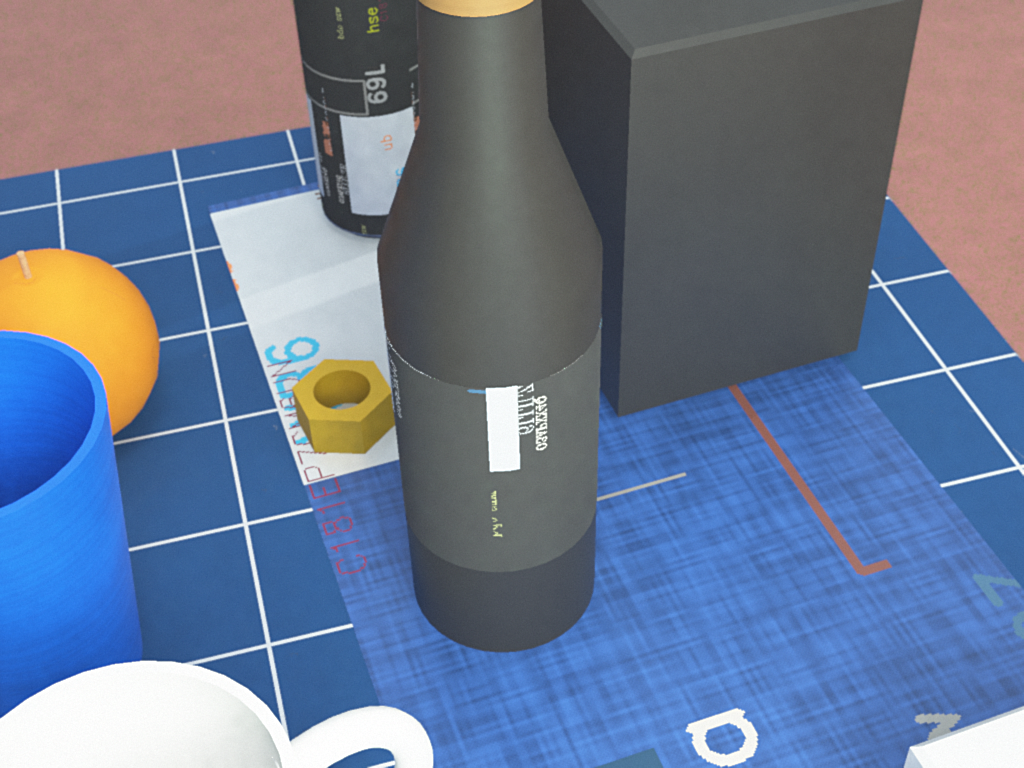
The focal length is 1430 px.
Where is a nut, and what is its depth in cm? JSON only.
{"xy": [348, 422], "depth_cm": 50.6}
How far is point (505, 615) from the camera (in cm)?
43.9
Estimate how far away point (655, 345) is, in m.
0.507
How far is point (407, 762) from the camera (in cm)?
36.2
